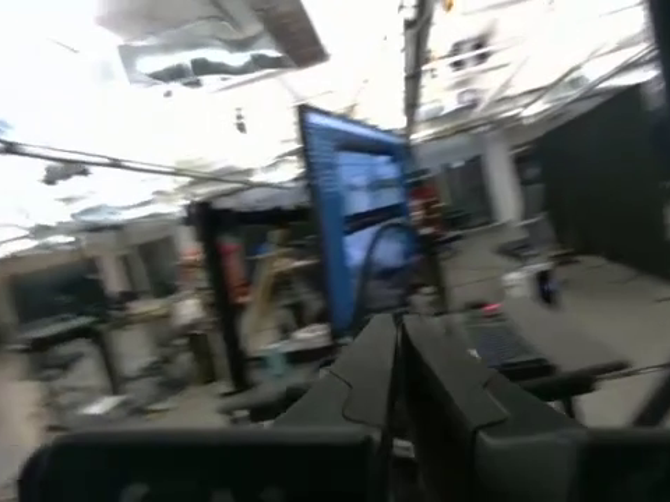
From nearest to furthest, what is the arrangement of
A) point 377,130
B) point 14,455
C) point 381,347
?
point 381,347 → point 377,130 → point 14,455

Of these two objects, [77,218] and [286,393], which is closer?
[286,393]

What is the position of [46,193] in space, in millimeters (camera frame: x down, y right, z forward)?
(-552, -2745, 4422)

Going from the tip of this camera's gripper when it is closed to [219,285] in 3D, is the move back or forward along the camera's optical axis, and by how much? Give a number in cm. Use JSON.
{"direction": "forward", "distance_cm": 79.5}

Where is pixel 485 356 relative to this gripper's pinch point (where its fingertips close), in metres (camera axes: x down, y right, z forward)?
(0.191, 0.285, 0.778)

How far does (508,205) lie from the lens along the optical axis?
4594 mm

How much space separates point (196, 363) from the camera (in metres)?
3.975

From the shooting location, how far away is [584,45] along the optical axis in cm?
422.0

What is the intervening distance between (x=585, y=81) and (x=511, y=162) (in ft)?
3.385

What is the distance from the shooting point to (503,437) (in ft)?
0.174

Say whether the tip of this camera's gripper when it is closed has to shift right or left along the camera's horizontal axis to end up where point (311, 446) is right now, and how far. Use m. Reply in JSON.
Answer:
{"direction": "left", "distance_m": 0.017}

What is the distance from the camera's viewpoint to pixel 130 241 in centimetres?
467.1

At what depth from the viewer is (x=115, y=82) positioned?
364.2cm

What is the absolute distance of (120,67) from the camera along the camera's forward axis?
351.8cm

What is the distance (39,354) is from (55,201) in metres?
1.471

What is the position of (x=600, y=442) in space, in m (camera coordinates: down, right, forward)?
(0.015, 0.021, 0.034)

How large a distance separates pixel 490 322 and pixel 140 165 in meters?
4.327

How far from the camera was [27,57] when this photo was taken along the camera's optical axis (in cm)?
317.3

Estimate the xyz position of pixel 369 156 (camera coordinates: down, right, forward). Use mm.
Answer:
(-216, 79, 1037)

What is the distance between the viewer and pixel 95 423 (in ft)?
11.837

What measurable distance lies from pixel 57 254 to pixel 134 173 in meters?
1.064

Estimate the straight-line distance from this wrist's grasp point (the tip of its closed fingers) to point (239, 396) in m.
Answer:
0.868

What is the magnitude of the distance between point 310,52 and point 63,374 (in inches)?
134.80

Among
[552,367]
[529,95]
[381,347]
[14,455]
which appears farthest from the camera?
[529,95]

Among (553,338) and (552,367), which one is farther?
(553,338)

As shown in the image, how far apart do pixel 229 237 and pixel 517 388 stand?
931 mm
